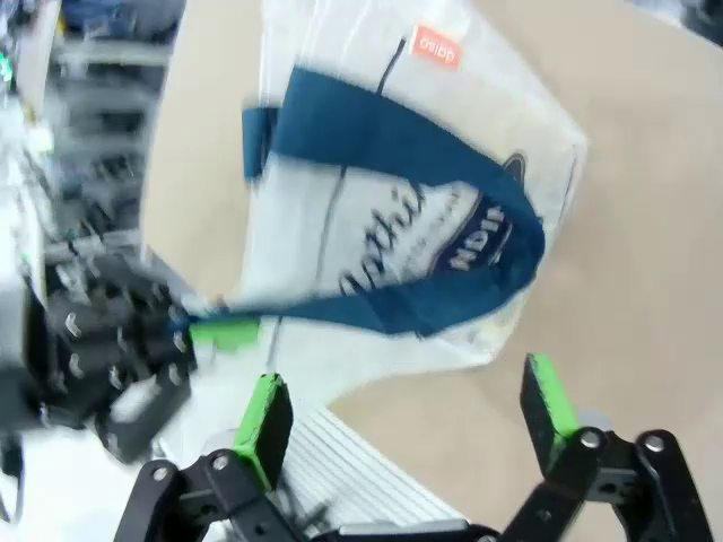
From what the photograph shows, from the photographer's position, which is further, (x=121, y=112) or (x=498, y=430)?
(x=121, y=112)

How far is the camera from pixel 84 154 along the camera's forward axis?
6.315 feet

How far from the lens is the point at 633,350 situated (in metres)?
0.321

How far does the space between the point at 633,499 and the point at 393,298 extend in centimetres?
17.2

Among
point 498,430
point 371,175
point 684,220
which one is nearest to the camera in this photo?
point 371,175

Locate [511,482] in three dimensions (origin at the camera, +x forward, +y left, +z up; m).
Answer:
(0.416, -0.173, -0.236)

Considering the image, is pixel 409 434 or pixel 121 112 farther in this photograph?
pixel 121 112

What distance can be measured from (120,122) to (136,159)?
0.280 m

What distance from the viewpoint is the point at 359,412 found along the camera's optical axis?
0.523m

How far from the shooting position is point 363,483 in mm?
751

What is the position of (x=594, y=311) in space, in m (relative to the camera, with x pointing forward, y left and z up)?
(0.338, -0.215, -0.029)

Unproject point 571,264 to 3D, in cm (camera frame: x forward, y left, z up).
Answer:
(34.4, -19.2, 1.4)

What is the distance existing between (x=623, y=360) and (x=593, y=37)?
0.301 meters

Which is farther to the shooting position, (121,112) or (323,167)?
(121,112)

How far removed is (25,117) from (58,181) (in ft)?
1.396

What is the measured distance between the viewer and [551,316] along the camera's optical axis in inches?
14.28

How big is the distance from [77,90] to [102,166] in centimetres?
55.6

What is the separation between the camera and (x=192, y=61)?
58.9 cm

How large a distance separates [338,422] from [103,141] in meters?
2.178

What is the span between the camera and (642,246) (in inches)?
11.90

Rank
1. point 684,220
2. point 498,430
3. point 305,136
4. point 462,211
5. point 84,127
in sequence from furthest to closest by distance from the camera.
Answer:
point 84,127 → point 498,430 → point 684,220 → point 462,211 → point 305,136

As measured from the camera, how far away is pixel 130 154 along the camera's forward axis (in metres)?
2.140

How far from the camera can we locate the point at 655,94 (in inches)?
10.38
